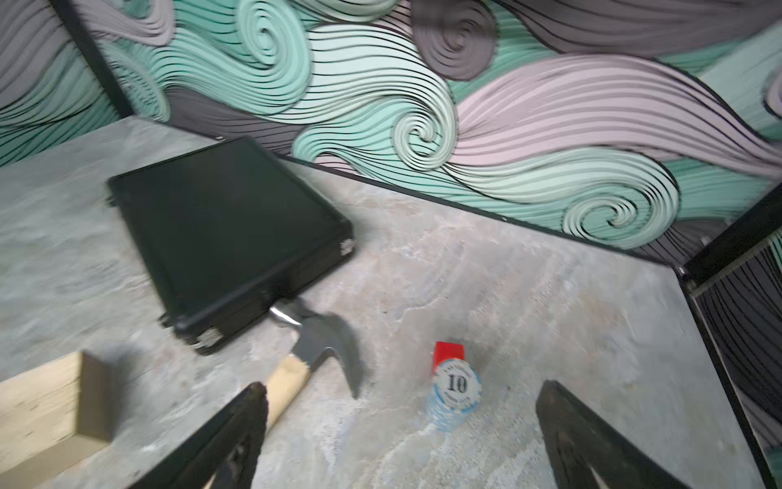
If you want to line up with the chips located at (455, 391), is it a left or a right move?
right
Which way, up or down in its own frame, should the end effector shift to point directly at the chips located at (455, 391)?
down
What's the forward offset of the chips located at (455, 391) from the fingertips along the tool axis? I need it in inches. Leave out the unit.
3.7
